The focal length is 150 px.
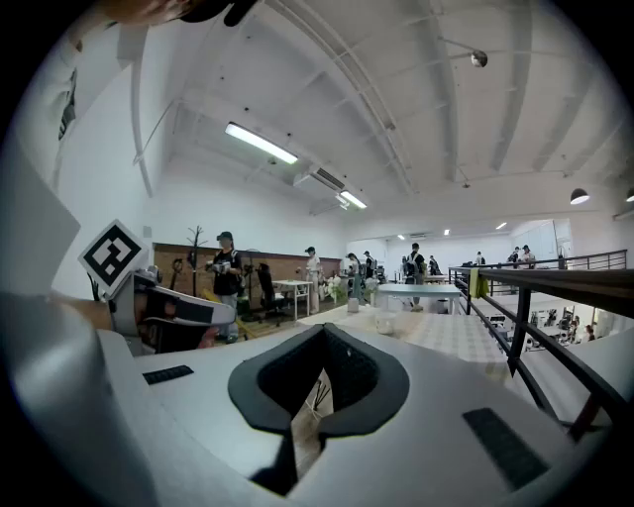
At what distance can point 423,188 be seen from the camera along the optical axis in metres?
3.97

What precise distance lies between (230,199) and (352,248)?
14.418 ft

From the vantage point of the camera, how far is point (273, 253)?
3.59 m

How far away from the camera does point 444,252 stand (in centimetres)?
493.4

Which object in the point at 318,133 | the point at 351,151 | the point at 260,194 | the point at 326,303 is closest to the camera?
the point at 318,133

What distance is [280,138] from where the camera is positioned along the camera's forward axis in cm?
223.5

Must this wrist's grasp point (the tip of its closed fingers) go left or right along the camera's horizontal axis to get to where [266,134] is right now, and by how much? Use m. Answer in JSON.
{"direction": "left", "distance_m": 0.910}

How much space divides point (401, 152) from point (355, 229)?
3.28 metres

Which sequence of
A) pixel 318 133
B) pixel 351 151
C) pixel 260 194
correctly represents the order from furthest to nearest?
pixel 260 194 > pixel 351 151 > pixel 318 133

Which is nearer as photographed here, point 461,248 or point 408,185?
point 408,185

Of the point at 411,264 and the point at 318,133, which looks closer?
the point at 318,133

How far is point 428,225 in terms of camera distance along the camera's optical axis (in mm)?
3991

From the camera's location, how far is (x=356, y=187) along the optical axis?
163.71 inches

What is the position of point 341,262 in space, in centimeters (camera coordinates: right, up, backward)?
(76.3, -43.5, -572.2)

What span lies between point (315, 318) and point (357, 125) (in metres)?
2.93

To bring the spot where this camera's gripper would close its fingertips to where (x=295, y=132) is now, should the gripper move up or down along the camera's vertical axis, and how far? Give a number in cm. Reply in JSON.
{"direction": "up", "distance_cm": 217.2}

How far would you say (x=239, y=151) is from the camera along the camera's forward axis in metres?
2.40

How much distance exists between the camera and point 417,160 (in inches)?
111.62

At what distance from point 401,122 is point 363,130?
711 millimetres

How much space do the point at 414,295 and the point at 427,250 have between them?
486.1cm

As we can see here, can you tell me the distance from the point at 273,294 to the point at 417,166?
4.34 m

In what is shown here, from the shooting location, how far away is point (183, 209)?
7.118 feet

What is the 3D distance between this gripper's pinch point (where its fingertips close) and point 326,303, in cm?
425.3

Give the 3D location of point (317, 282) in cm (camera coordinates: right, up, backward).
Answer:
(-9.1, -71.3, -338.2)

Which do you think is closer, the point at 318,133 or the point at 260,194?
the point at 318,133

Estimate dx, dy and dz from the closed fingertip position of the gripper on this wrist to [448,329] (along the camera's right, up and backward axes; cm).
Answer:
(65.0, -34.2, -46.7)

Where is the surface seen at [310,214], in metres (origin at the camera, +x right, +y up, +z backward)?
(-0.337, 1.153, -4.532)
